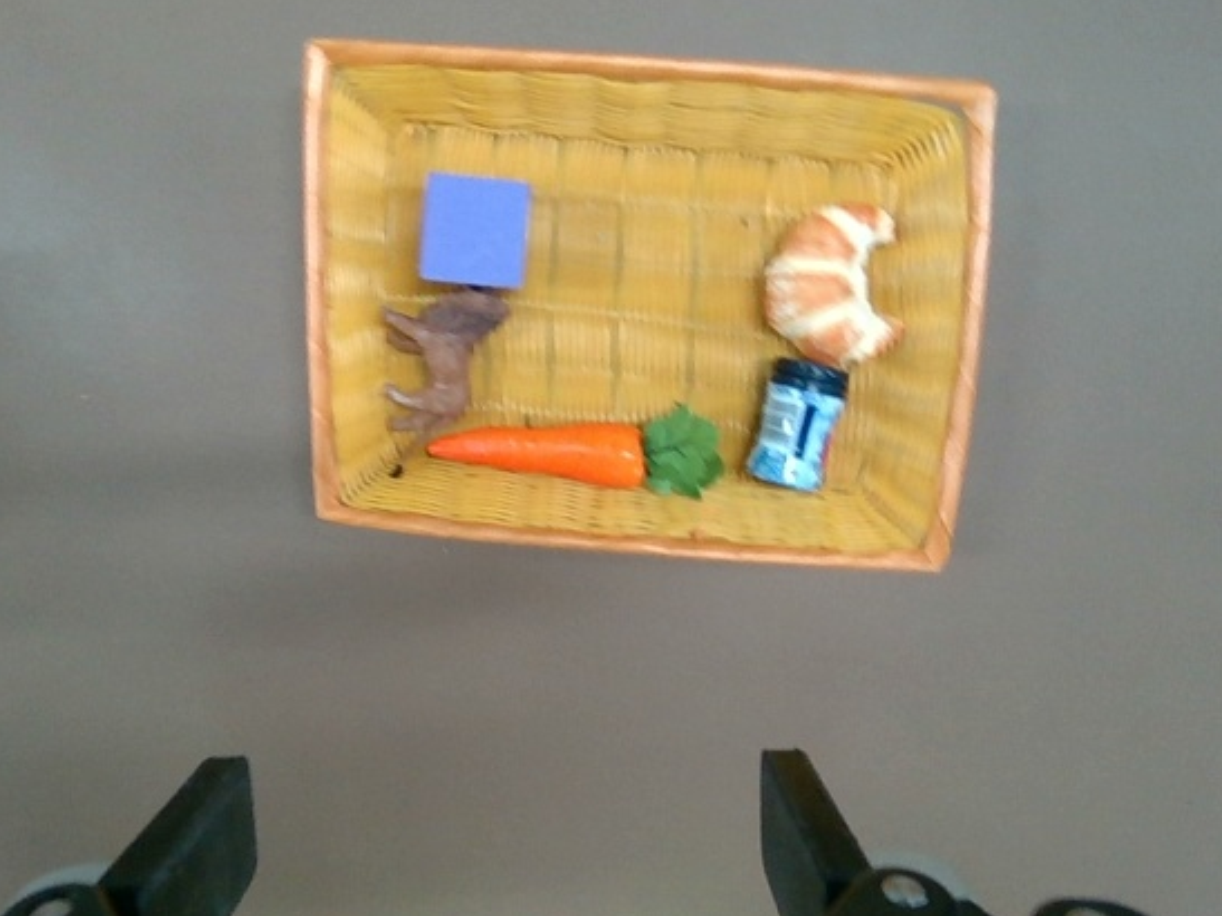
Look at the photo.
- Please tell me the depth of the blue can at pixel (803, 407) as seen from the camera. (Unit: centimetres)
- 52.8 cm
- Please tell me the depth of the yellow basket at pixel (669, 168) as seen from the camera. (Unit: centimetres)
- 55.0 cm
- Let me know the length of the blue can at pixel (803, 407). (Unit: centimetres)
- 7.9 cm
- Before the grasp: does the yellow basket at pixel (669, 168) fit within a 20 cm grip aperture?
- no
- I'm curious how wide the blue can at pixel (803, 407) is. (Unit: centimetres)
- 4.2 cm
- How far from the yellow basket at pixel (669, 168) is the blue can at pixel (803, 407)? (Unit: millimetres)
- 174 mm
